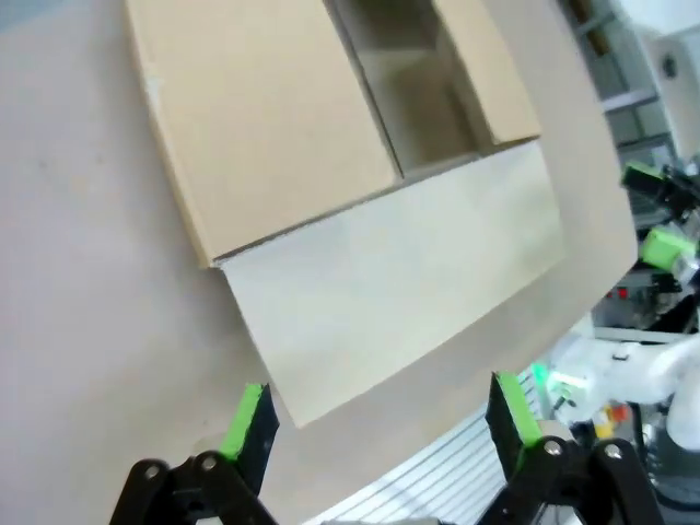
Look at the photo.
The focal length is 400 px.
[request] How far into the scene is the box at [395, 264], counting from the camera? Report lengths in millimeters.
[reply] Roughly 305 mm.
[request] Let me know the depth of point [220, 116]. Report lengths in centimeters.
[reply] Roughly 22.6 cm.
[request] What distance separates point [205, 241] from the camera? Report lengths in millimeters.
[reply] Roughly 236 mm.
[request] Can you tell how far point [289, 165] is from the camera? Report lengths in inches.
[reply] Roughly 9.2 in.
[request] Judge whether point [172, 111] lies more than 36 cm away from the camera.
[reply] No.
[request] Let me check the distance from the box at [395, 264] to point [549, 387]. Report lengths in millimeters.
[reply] Roughly 593 mm.
